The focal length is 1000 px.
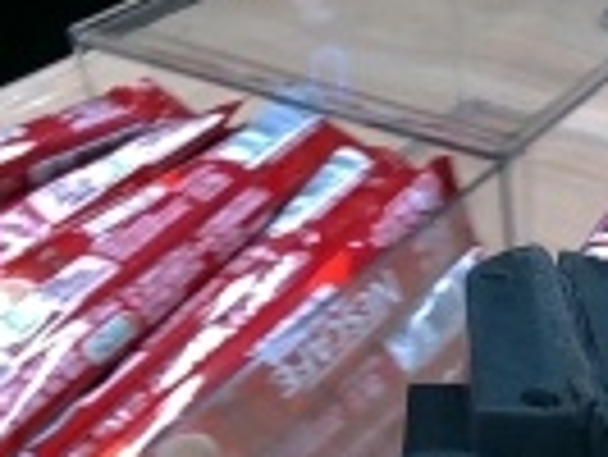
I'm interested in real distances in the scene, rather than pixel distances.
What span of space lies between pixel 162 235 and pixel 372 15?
207 mm

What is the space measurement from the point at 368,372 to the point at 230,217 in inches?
1.83

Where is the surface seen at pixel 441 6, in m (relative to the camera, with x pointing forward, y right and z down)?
(0.426, 0.059, -0.094)

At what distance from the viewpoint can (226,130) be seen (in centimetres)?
28.2

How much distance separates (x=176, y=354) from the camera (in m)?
0.197

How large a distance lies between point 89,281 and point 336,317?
0.161ft

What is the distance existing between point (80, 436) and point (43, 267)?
0.165 feet

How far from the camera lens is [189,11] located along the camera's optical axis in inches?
13.09

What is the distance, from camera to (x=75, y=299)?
203mm

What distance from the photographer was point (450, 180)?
0.233 m

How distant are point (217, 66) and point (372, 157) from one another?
2.40 inches

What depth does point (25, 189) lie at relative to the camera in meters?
0.264

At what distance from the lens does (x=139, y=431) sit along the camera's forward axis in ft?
0.587

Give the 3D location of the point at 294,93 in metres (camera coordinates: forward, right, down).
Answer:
(0.260, -0.001, -0.034)

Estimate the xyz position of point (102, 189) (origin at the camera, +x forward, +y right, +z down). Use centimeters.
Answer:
(26.2, -4.9, -0.9)

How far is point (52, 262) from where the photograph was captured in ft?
0.722

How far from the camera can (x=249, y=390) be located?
0.616 ft
